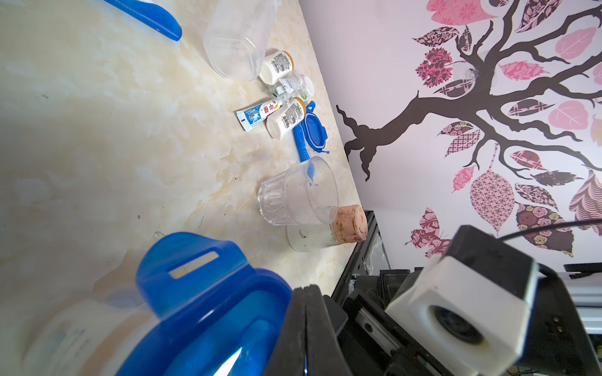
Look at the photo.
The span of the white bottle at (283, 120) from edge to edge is 1.5 inches.
